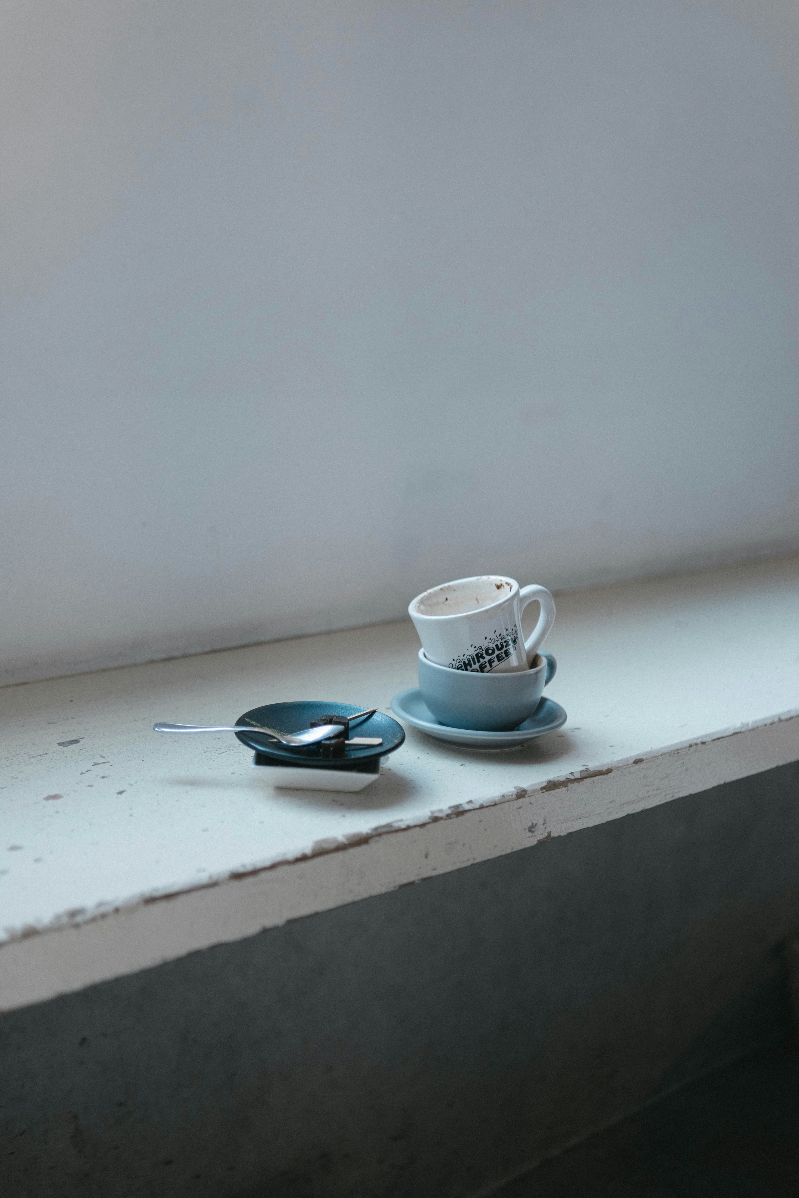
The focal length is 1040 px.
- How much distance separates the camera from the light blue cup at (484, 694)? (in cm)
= 85.7
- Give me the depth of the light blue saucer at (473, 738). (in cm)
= 85.6
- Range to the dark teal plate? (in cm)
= 81.1
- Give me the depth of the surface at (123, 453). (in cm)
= 110.6
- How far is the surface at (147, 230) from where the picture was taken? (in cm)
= 107.5
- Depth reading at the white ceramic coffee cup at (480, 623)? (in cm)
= 85.5
